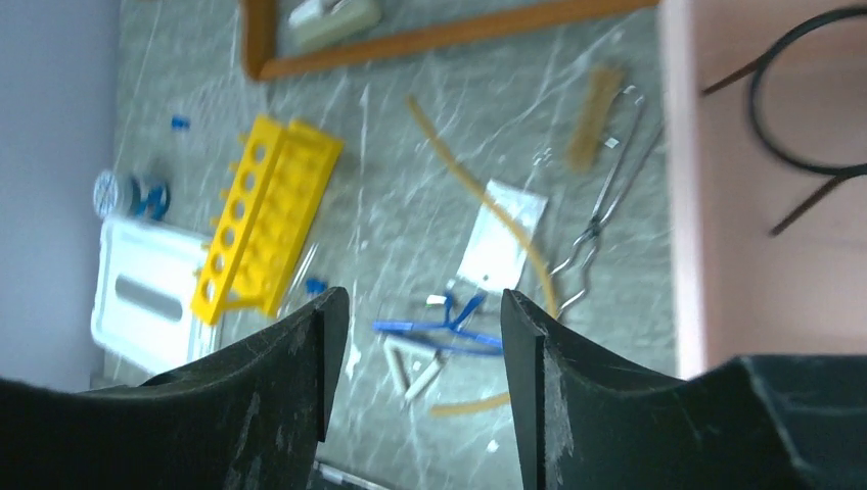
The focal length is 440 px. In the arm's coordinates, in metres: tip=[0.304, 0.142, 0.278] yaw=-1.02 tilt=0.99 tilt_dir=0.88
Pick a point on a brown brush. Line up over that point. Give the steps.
Brown brush: at (606, 77)
Spot straight below the gripper: (573, 275)
Gap right in the image ≈ 0.032 m
Gap up in the image ≈ 0.169 m
Image right, in the arm's axes = (cos(yaw), sin(yaw)) = (cos(-1.02), sin(-1.02)) = (0.523, -0.852)
Image up, in the arm's axes = (-sin(yaw), cos(yaw)) = (0.852, 0.523)
Move = gap right × image right + gap up × image up = 0.032 × (0.523, -0.852) + 0.169 × (0.852, 0.523) = (0.161, 0.061) m
Goal = tip + move = (0.304, 0.142) + (0.161, 0.061) = (0.465, 0.203) m
Length of the move = √(0.161² + 0.061²) = 0.172 m
Lined up before moving (within 0.02 m)? 0.172 ≥ 0.02, so no
